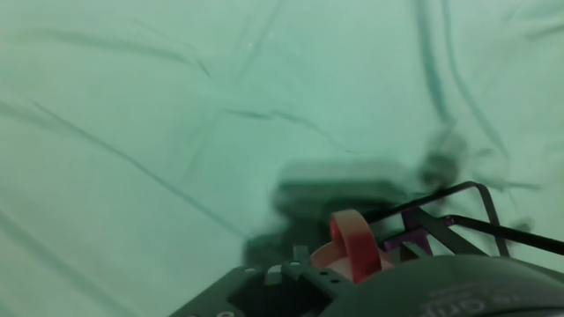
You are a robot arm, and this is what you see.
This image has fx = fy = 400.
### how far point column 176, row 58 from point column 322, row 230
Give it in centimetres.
17.9 cm

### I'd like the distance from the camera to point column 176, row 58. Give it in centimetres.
30.8 cm

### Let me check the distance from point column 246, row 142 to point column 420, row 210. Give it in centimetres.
14.6 cm

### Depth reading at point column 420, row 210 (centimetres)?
30.7 cm

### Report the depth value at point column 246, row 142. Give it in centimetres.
31.7 cm

